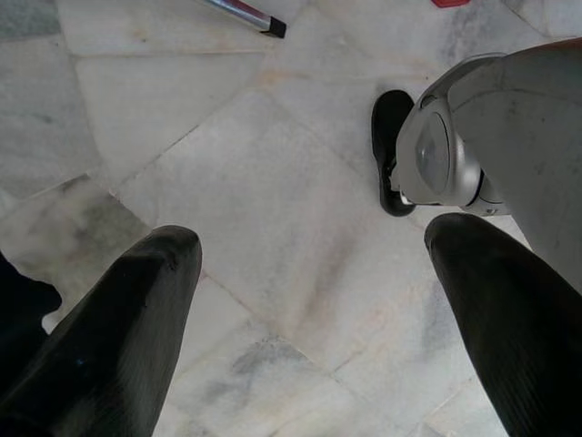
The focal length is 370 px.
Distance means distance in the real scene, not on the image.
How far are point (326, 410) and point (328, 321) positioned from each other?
0.180m

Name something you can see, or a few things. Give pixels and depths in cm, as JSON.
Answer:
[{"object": "marble floor", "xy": [246, 182], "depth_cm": 60.2}]

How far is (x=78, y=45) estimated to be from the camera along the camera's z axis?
573 millimetres

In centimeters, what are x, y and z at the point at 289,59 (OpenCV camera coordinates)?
(-0.9, -23.7, 55.6)

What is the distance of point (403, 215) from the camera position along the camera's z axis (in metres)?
0.588

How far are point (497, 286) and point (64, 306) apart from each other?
2.587 feet

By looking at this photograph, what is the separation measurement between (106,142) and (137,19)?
0.196 meters

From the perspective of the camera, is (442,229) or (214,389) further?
(214,389)

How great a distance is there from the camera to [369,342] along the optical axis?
2.120 ft

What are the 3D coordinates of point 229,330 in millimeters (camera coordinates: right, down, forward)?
(-118, 204, 660)

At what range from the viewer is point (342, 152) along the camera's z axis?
22.90 inches

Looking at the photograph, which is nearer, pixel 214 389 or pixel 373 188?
pixel 373 188

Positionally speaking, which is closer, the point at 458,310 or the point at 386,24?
the point at 458,310

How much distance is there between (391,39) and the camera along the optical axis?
0.540 m

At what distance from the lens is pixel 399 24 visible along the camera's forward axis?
21.07 inches

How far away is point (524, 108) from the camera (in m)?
0.164

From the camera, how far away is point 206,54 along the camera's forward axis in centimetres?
56.1

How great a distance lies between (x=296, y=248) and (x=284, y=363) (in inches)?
8.60
